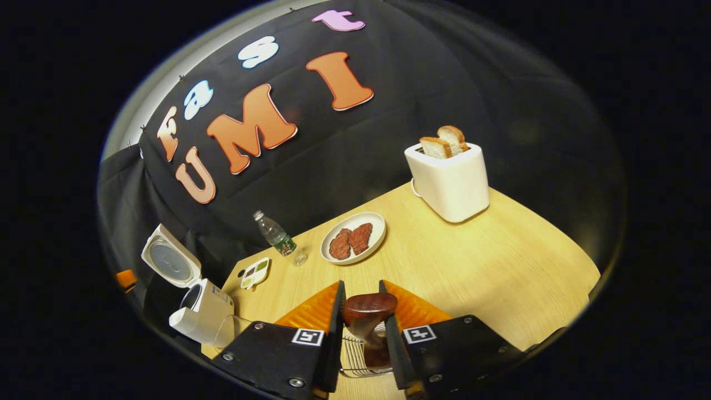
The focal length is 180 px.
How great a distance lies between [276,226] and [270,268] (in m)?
0.264

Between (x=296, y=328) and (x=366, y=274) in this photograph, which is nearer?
(x=296, y=328)

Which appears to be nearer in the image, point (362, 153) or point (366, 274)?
point (366, 274)

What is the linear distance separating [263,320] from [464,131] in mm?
1106

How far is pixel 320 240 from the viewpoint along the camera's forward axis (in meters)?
0.628

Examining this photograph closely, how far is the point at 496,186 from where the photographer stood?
71.7 cm

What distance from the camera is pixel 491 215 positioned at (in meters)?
0.311

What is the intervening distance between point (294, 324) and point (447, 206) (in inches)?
13.87

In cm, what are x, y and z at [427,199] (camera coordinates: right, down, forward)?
(19.3, -1.4, 45.8)

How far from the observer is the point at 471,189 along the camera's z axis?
29.8 cm

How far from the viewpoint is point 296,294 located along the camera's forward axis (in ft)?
1.365

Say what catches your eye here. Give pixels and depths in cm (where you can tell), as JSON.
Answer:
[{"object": "wooden spoon", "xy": [370, 311], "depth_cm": 8.3}, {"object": "chopstick holder", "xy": [355, 360]}]

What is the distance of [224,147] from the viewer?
60.4 centimetres

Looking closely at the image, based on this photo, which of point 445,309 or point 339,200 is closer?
point 445,309

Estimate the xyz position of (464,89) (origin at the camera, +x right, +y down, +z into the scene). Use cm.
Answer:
(48.8, -59.0, 52.4)

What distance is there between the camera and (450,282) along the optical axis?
24.9 centimetres

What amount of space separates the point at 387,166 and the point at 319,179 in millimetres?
291

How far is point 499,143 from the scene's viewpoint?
620mm
